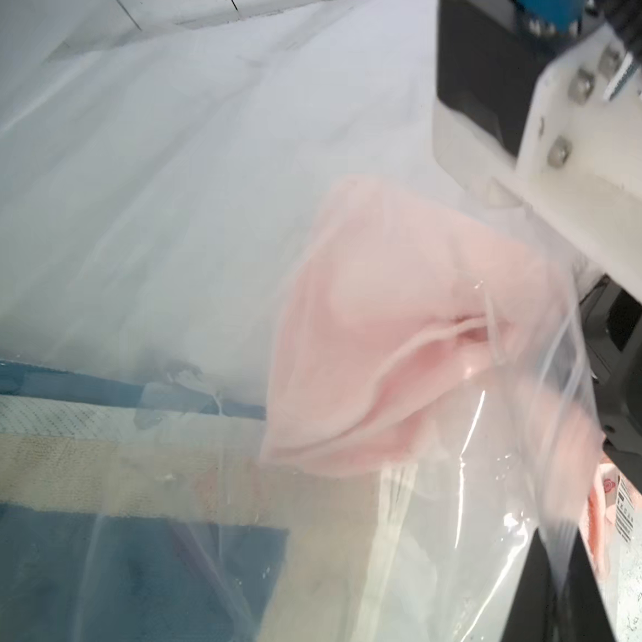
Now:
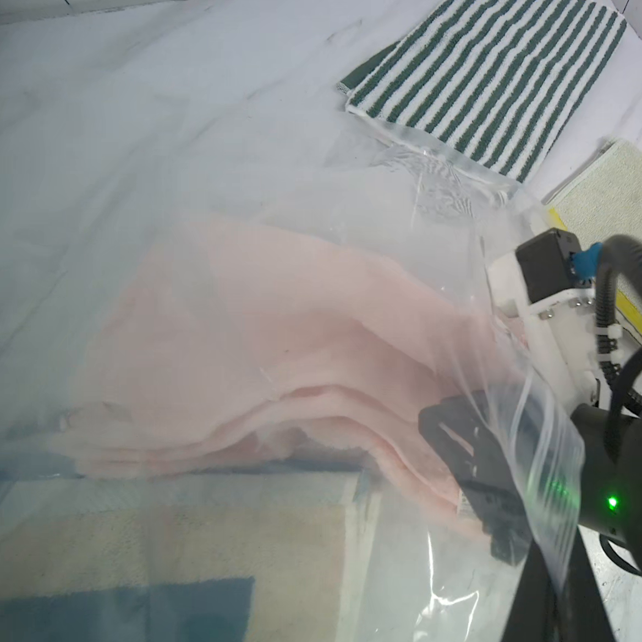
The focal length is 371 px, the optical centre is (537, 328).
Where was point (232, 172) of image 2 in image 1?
[370, 170]
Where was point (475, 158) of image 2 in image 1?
hidden
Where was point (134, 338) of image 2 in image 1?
[288, 332]
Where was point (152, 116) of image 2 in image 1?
[302, 115]
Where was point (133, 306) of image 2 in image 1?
[287, 300]
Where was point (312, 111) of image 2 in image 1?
hidden
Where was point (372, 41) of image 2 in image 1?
hidden
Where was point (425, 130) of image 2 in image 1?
hidden
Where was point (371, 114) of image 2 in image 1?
hidden
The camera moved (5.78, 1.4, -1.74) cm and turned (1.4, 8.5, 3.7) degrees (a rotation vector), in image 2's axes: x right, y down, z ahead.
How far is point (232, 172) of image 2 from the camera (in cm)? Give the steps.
Match in image 1: (370, 170)
Lens distortion: small, but non-square pixels can throw off triangulation
Estimated depth ≈ 29.3 cm
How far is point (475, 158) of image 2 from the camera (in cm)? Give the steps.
Match in image 1: hidden, so can't triangulate
Estimated depth ≈ 36.4 cm
